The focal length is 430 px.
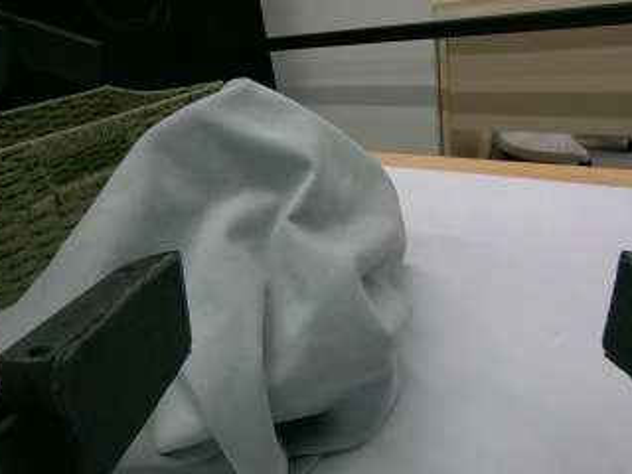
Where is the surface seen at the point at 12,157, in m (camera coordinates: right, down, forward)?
(-0.248, -0.066, 0.375)

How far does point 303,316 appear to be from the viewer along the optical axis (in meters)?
0.173

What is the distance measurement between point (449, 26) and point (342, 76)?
0.629 m

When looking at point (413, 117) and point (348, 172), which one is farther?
point (413, 117)

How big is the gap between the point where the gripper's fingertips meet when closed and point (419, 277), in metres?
0.213

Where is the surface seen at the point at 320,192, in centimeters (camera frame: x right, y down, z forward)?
(0.3, -2.0, 19.2)

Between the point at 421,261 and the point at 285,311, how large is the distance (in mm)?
183

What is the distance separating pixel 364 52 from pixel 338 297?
5.134 feet

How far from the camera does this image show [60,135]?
0.400 metres

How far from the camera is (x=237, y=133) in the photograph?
19.1 centimetres

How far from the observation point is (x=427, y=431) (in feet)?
0.673

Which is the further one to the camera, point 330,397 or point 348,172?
point 348,172

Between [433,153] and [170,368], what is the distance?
1.633m

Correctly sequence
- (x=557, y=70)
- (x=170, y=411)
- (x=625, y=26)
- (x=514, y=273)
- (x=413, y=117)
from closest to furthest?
(x=170, y=411) → (x=514, y=273) → (x=625, y=26) → (x=557, y=70) → (x=413, y=117)

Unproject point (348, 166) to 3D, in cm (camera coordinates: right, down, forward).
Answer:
(1.7, -3.6, 22.3)

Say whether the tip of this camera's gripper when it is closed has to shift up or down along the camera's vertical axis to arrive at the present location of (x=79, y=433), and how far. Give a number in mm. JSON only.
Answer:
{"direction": "down", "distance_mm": 20}

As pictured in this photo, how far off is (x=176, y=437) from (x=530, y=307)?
21.6 centimetres

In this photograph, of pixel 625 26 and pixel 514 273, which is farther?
pixel 625 26

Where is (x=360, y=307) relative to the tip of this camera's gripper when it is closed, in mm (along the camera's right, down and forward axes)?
(-1, 20, 66)

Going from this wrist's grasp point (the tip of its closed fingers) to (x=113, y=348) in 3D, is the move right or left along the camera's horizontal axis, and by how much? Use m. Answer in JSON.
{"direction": "left", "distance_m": 0.053}

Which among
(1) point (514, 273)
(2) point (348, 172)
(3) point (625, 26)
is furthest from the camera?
(3) point (625, 26)

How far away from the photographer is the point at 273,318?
17.6cm

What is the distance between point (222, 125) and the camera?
7.51 inches

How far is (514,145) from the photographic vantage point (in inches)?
70.07

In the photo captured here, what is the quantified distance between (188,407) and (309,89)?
5.612ft

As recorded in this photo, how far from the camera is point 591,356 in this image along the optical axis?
0.222 m

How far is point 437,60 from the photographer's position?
1.432 m
